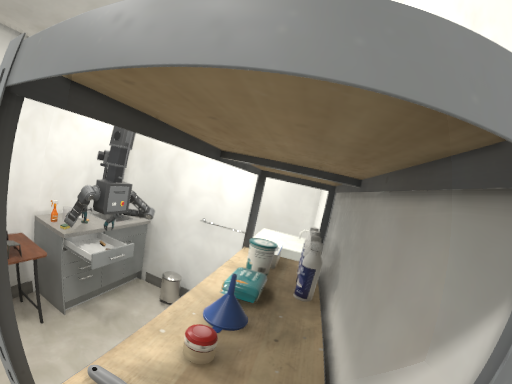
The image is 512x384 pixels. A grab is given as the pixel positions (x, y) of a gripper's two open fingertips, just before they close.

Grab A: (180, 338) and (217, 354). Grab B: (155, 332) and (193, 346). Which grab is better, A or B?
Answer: A

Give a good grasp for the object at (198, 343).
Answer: [[178, 339], [221, 348]]

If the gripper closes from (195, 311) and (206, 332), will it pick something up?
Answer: No

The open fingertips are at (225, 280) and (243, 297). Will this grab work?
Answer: Yes

